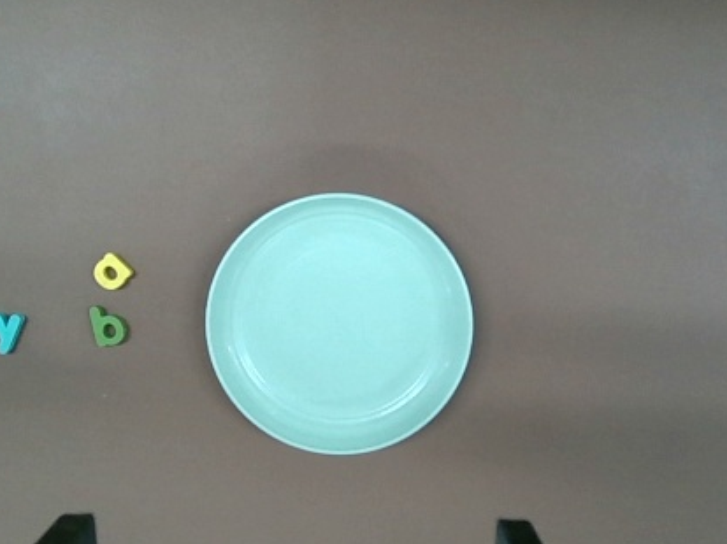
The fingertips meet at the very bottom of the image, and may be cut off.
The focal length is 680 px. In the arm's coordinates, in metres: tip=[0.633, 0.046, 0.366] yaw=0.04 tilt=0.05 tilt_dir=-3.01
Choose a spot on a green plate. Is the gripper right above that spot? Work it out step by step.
Green plate: at (339, 322)
Where the gripper would land: (352, 307)
Error right in the picture: about -0.010 m
Error up in the picture: about -0.011 m
Picture right, in the arm's axes = (cos(yaw), sin(yaw)) = (cos(0.04), sin(0.04)) = (0.999, 0.040)
Picture up, in the arm's axes = (-sin(yaw), cos(yaw)) = (-0.040, 0.999)
Move = error right * picture right + error up * picture up = -0.010 * (0.999, 0.040) + (-0.011) * (-0.040, 0.999) = (-0.010, -0.011) m
New position = tip + move = (0.633, 0.046) + (-0.010, -0.011) = (0.623, 0.035) m
Distance to move = sqrt((-0.010)^2 + (-0.011)^2) = 0.015 m
Lined up (within 0.02 m)? 0.015 < 0.02, so yes
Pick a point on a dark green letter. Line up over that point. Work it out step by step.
Dark green letter: at (107, 327)
Where the gripper would land: (352, 307)
Error right in the picture: about -0.196 m
Error up in the picture: about -0.015 m
Picture right, in the arm's axes = (cos(yaw), sin(yaw)) = (cos(0.04), sin(0.04)) = (0.999, 0.040)
Picture up, in the arm's axes = (-sin(yaw), cos(yaw)) = (-0.040, 0.999)
Move = error right * picture right + error up * picture up = -0.196 * (0.999, 0.040) + (-0.015) * (-0.040, 0.999) = (-0.195, -0.023) m
New position = tip + move = (0.633, 0.046) + (-0.195, -0.023) = (0.438, 0.023) m
Distance to move = sqrt((-0.195)^2 + (-0.023)^2) = 0.196 m
Lined up before moving (within 0.02 m)? 0.196 >= 0.02, so no
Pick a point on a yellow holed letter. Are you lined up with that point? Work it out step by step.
Yellow holed letter: at (111, 271)
Where the gripper would land: (352, 307)
Error right in the picture: about -0.190 m
Error up in the picture: about 0.030 m
Picture right, in the arm's axes = (cos(yaw), sin(yaw)) = (cos(0.04), sin(0.04)) = (0.999, 0.040)
Picture up, in the arm's axes = (-sin(yaw), cos(yaw)) = (-0.040, 0.999)
Move = error right * picture right + error up * picture up = -0.190 * (0.999, 0.040) + 0.030 * (-0.040, 0.999) = (-0.191, 0.022) m
New position = tip + move = (0.633, 0.046) + (-0.191, 0.022) = (0.442, 0.068) m
Distance to move = sqrt((-0.191)^2 + 0.022^2) = 0.192 m
Lined up (within 0.02 m)? 0.192 >= 0.02, so no
